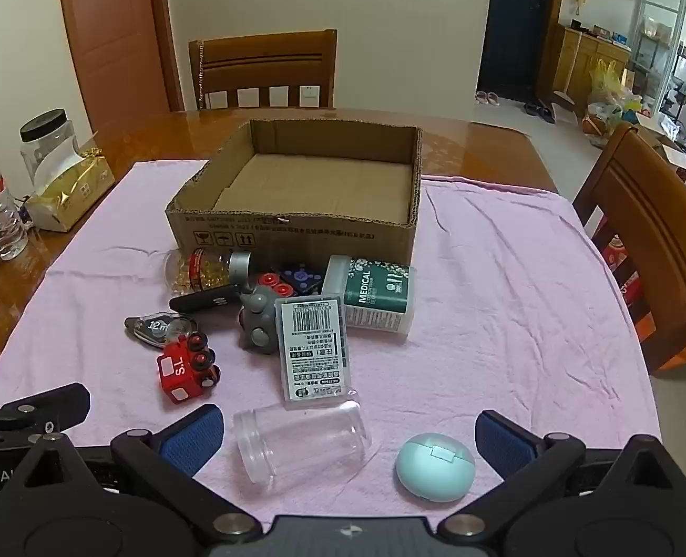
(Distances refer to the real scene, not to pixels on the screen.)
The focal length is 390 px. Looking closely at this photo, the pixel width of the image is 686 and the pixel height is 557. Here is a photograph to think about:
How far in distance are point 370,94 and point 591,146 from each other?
6.259 feet

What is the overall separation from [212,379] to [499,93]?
381.7 centimetres

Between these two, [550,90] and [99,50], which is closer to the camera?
[99,50]

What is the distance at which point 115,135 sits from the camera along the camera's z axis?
0.730m

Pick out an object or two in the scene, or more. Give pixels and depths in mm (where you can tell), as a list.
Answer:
- clear plastic jar [304, 443]
- open brown cardboard box [306, 191]: 495 mm

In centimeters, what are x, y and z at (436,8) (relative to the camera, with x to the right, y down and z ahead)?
(46.5, -142.7, 164.6)

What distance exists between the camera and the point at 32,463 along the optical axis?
0.062 m

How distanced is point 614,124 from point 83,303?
366.8cm

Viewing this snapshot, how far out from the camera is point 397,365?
331 mm

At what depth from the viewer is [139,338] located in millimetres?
346

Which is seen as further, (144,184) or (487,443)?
(144,184)

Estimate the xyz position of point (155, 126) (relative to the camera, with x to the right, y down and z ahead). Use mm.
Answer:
(-402, -338, 733)

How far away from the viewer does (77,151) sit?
53.9cm

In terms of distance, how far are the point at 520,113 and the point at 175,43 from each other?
105.67 inches

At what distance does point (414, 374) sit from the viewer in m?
0.324

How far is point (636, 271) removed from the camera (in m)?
0.475

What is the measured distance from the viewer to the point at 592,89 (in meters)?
2.806

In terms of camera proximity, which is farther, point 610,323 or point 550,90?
point 550,90
